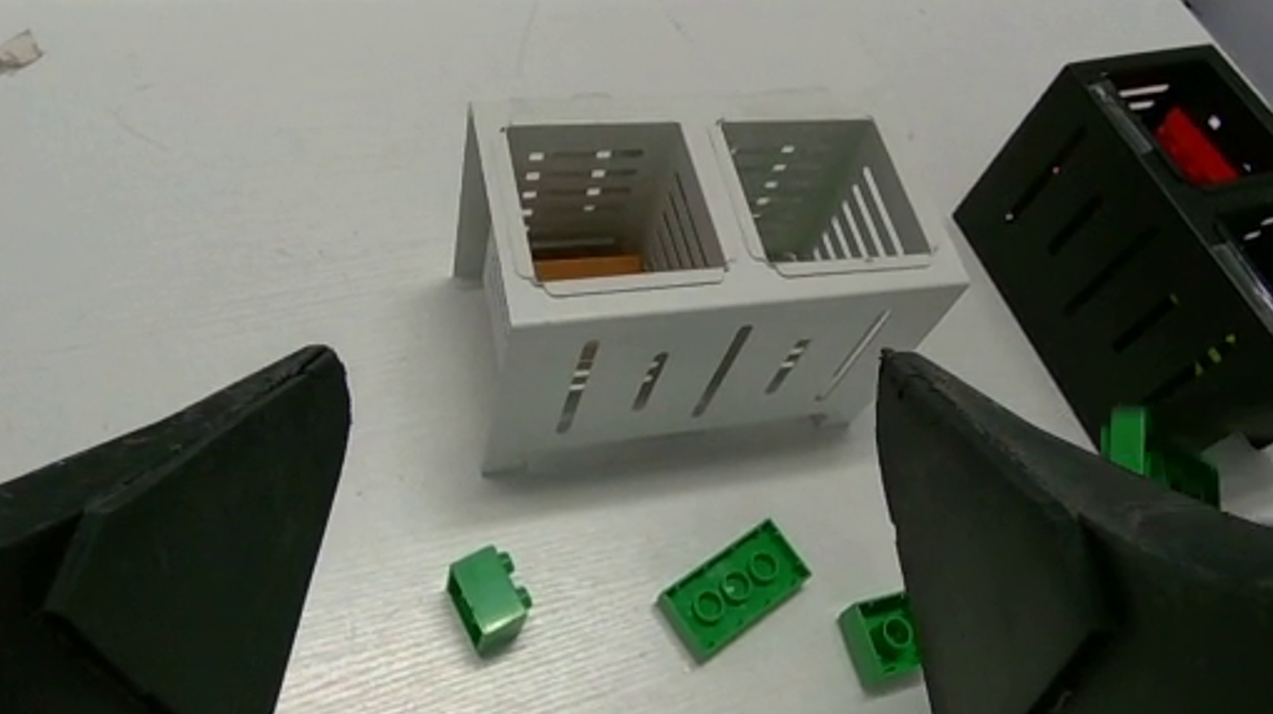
Q1. If the photo were mistakenly rotated 180 degrees and then flipped top-to-bottom, which side of centre would the taller black slotted box near 1156,233 be on, right or left?
A1. left

Q2. A crop window starts centred on the image; to bring it closer to the taller black slotted box near 1156,233, should it slide right or left?
A2. right

